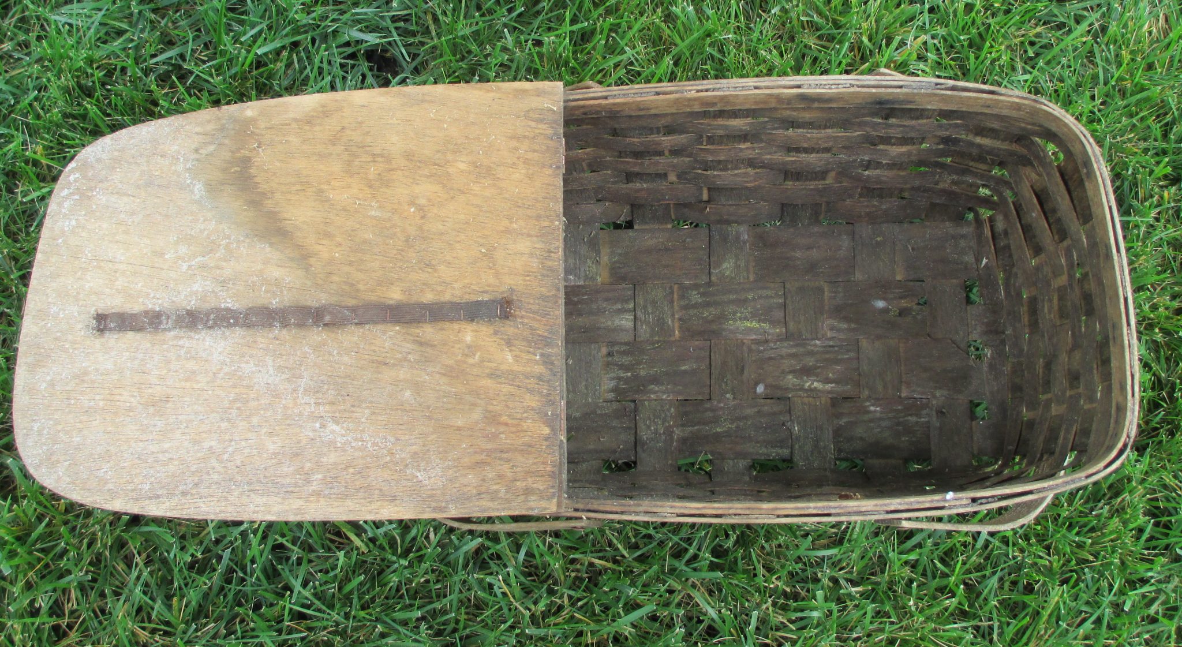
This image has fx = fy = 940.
Question: i wonder if the wooden basket lid at (288, 258) is wider than 30 cm
[1] Yes
[2] No
Answer: [2] No

